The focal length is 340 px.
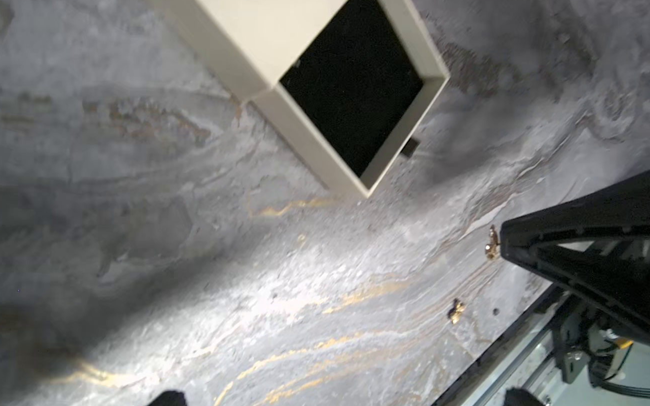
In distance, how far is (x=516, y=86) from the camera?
245 mm

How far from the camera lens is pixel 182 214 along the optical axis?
139mm

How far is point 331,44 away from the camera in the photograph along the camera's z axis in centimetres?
15.1

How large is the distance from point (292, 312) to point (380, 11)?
0.142 m

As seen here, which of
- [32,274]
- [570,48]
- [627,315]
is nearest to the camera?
[32,274]

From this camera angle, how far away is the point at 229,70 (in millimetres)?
131

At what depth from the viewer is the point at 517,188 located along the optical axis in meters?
0.254

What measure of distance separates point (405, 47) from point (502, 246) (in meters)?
0.111

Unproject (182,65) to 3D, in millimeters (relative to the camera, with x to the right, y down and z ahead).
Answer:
(-54, -49, 136)

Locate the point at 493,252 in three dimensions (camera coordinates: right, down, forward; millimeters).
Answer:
(126, 35, 241)

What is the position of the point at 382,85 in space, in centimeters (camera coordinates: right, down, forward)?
(2.9, -5.4, 16.5)

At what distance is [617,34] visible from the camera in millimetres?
325

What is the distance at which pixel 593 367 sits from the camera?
316 mm

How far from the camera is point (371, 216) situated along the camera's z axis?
0.609 ft

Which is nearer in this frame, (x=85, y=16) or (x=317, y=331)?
(x=85, y=16)

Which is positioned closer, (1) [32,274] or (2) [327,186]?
(1) [32,274]

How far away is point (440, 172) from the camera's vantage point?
210 millimetres

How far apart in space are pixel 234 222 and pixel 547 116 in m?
0.265

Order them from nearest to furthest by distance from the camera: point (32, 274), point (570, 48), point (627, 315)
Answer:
point (32, 274), point (627, 315), point (570, 48)

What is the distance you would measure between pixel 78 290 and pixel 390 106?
0.148 m

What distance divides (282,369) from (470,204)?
157 mm

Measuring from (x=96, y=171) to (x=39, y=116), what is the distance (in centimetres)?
2.1

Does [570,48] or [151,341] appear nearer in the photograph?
[151,341]
